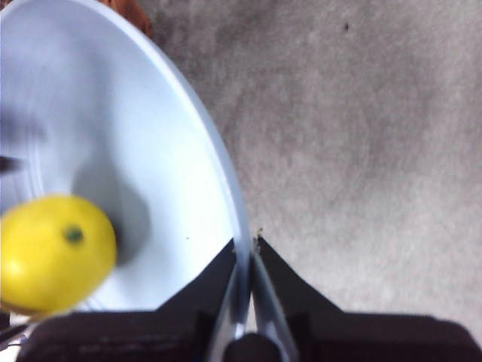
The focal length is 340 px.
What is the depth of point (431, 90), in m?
0.197
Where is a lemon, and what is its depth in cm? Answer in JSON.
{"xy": [57, 237], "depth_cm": 16.5}
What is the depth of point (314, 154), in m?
0.237
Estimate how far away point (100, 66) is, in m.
0.160
